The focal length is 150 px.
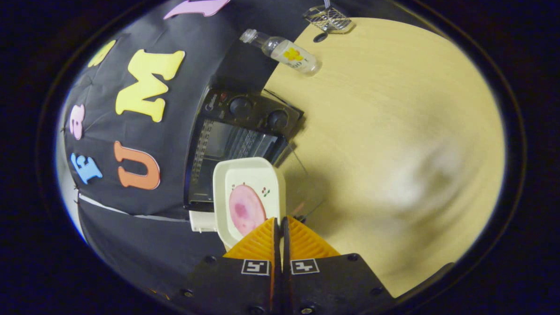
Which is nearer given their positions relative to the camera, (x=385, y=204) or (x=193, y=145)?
(x=385, y=204)

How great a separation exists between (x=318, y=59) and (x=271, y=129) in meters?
0.252

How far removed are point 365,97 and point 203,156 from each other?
0.315m

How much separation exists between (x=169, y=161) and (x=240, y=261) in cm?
76.0

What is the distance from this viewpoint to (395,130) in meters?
0.158

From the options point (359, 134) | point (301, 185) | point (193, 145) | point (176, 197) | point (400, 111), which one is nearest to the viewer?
point (400, 111)

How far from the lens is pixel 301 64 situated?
0.864 ft

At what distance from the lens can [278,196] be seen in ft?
0.441

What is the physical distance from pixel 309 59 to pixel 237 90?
7.34 inches

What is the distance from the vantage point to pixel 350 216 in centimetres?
19.1

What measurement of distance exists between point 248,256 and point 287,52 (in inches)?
13.88

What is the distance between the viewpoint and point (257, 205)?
0.572 ft

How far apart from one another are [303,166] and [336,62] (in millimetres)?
270

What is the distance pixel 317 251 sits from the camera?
8.0 centimetres

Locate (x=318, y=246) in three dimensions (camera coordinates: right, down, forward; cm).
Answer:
(2.7, 7.1, 8.7)

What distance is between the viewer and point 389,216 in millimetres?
145

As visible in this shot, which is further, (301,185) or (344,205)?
(301,185)

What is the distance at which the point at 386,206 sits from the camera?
153 millimetres

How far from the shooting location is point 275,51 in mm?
231

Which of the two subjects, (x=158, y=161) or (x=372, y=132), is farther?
(x=158, y=161)

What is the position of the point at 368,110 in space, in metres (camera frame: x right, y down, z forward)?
(0.138, -0.084, 0.194)

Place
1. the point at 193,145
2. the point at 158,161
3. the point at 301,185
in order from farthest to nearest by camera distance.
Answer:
1. the point at 158,161
2. the point at 301,185
3. the point at 193,145

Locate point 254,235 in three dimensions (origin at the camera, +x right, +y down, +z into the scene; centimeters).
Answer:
(-2.0, 7.1, 10.5)
